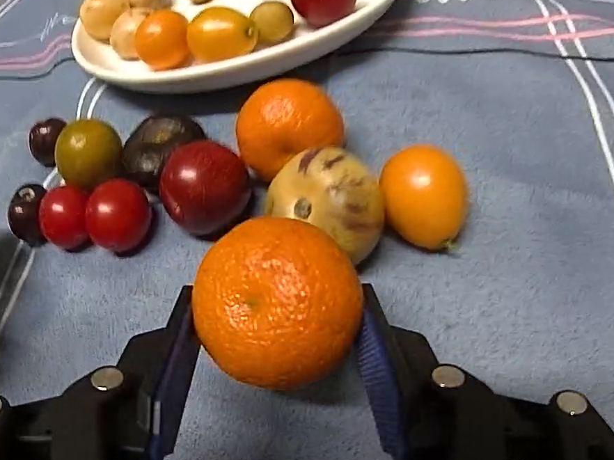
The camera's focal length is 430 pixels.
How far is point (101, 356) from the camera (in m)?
0.160
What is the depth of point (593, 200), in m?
0.151
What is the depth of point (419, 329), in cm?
14.2
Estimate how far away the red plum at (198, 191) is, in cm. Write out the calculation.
Actual size ≈ 3.7 cm
Opposite edges: (167, 211), (243, 163)
Size in pixels = √((243 − 167)² + (211 − 163)²) = 90 px
Depth = focal length × actual size / size in pixels = 430 × 3.7 / 90 = 17.7 cm
